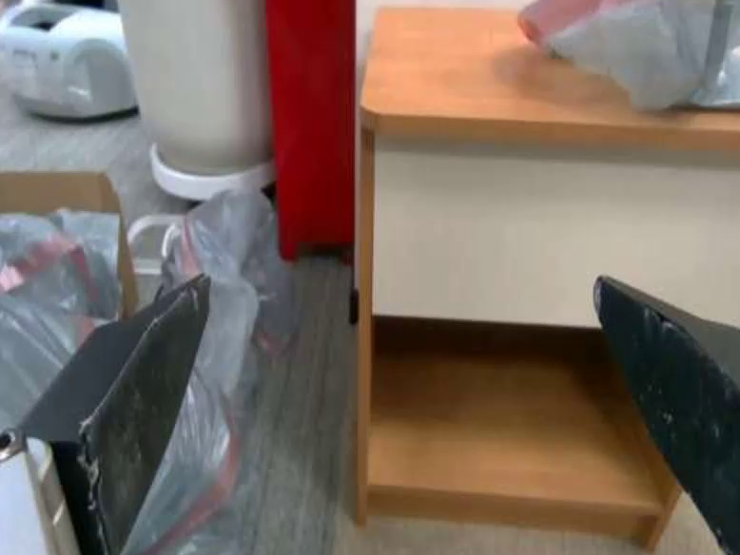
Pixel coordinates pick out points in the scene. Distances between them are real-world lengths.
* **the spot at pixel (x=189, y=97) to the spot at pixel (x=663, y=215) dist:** 35 inches
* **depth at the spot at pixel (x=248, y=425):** 29 inches
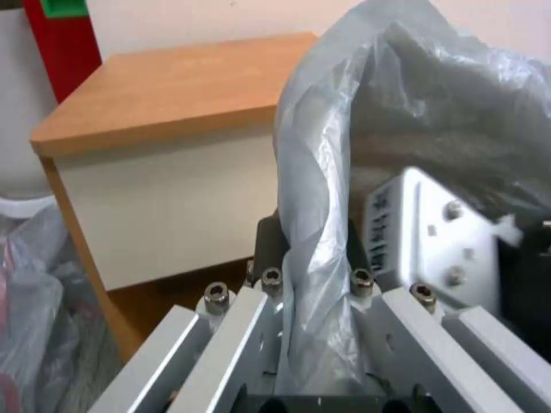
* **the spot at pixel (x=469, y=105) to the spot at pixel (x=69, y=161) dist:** 13 inches
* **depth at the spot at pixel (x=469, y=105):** 5 inches
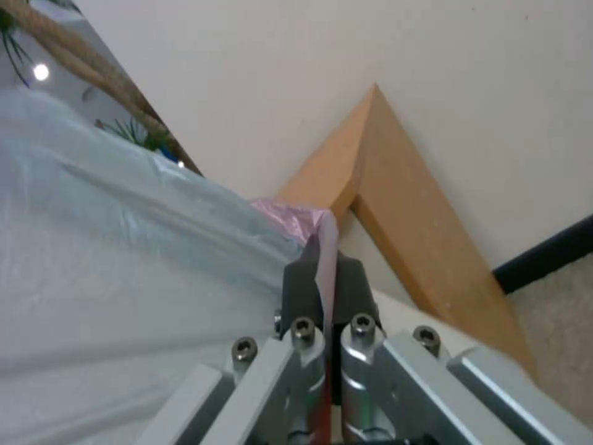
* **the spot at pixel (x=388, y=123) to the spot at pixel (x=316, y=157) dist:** 5 inches
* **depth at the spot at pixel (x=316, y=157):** 22 inches
